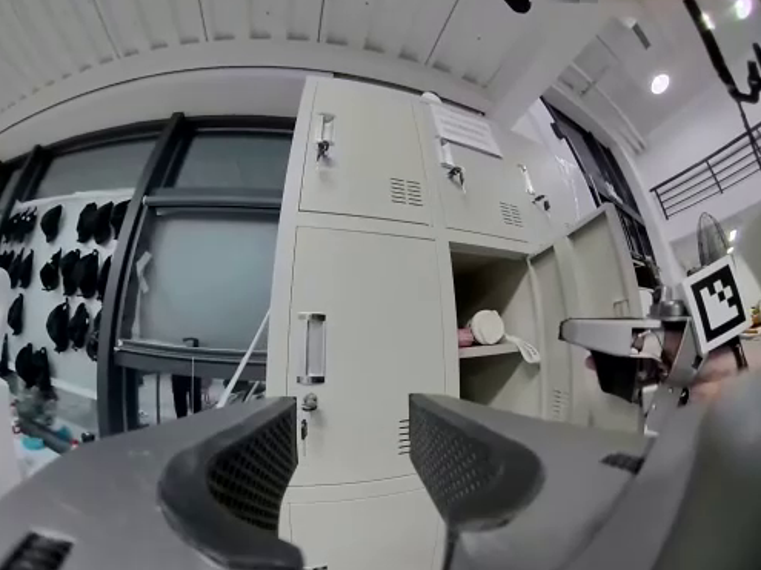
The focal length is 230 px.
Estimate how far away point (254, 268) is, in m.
1.112
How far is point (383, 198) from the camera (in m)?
0.433
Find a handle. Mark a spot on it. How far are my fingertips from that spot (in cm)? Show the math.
Where the fingertips would meet: pixel (368, 385), depth ≈ 11.0 cm
Handle: pixel (312, 375), depth ≈ 32.6 cm
Forward = object depth − fingertip depth = 32.6 − 11.0 = 21.6 cm
Right of the fingertips ≈ -6.7 cm
Down from the fingertips ≈ 9.1 cm
Straight-line distance = √(forward² + right² + down²) = √(21.6² + (-6.7)² + 9.1²) = 24.4 cm
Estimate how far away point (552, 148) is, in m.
1.538
